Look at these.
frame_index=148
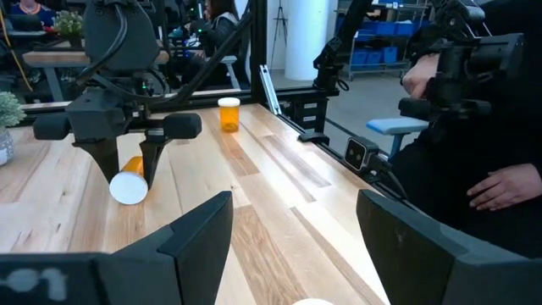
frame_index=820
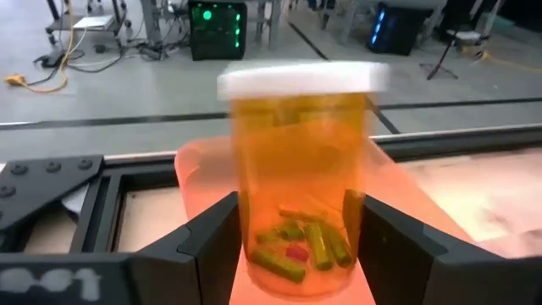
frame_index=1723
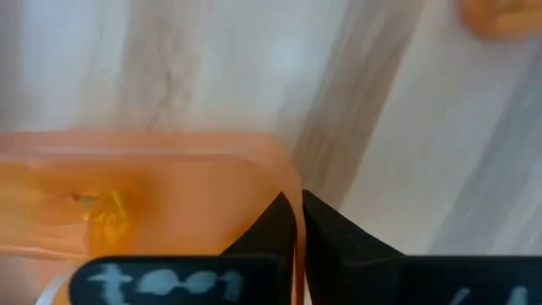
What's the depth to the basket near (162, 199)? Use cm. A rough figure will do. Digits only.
15
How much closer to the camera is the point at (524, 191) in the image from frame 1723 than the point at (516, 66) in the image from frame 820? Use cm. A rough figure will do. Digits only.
331
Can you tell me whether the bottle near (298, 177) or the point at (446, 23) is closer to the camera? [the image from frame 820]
bottle near (298, 177)
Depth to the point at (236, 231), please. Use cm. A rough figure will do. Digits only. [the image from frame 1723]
15
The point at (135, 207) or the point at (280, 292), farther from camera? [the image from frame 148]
point at (135, 207)
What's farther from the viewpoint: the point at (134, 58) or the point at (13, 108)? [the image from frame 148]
point at (13, 108)
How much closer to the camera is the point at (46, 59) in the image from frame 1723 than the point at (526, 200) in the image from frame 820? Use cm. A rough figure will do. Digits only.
11
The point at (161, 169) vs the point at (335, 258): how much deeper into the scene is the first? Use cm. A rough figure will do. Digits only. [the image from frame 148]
16
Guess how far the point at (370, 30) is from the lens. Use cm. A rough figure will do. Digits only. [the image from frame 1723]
11
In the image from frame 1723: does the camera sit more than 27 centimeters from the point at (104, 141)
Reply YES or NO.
NO
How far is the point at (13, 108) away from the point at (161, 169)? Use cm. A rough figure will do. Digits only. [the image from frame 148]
25
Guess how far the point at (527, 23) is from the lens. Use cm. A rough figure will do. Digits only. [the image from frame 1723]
9
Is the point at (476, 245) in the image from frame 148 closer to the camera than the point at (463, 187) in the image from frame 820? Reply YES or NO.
YES
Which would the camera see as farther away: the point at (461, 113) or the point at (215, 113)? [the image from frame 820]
point at (461, 113)
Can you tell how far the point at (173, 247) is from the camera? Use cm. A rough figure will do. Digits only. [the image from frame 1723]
15
